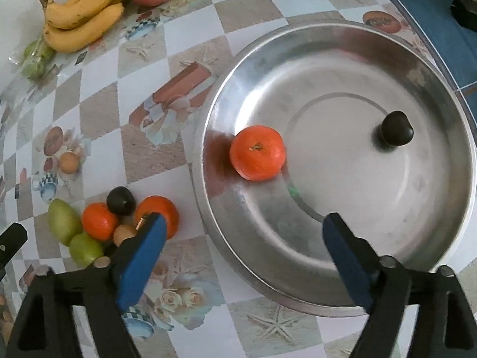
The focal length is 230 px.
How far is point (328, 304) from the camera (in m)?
0.12
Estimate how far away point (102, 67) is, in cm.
23.4
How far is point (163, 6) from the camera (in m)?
0.25
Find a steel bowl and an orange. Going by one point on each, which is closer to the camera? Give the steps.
Steel bowl: at (325, 82), depth ≈ 18.3 cm
Orange: at (257, 151), depth ≈ 14.8 cm
Comparison: 14.8 < 18.3
Answer: orange
